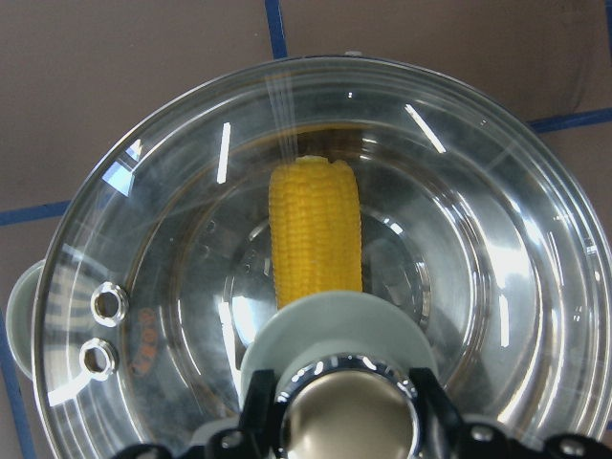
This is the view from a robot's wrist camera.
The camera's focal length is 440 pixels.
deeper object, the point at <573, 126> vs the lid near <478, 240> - the point at <573, 126>
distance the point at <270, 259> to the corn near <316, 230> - 61 mm
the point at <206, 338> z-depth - 268 mm
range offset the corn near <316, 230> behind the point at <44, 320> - 58 mm
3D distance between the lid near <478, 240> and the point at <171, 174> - 174 mm
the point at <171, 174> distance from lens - 194 mm
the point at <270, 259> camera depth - 281 mm
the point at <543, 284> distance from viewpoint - 213 mm
